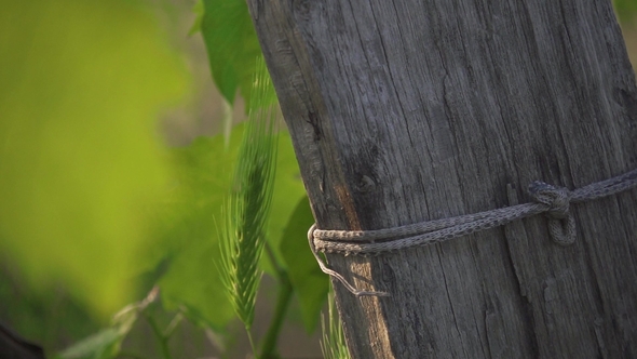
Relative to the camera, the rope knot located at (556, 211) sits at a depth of 29.7cm.
